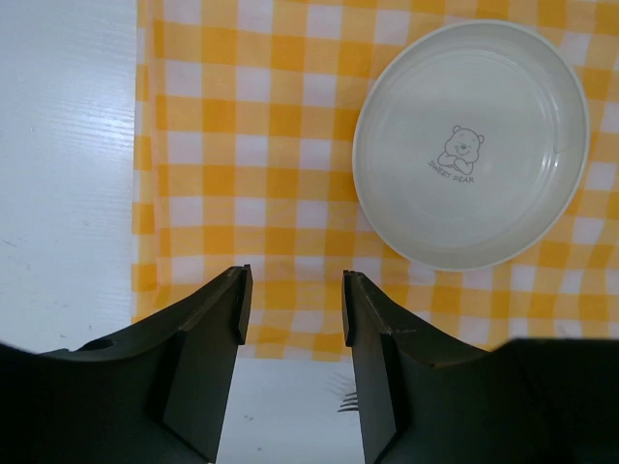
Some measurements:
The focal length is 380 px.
Query: The plate @ (x=471, y=145) — depth?
Result: About 32.3 centimeters
Query: Tell me how far into the scene the point at (x=523, y=314) sits, measured from the camera.
Result: About 35.9 centimeters
Query: What's farther from the viewpoint: the point at (x=479, y=311) or the point at (x=521, y=69)?
Result: The point at (x=479, y=311)
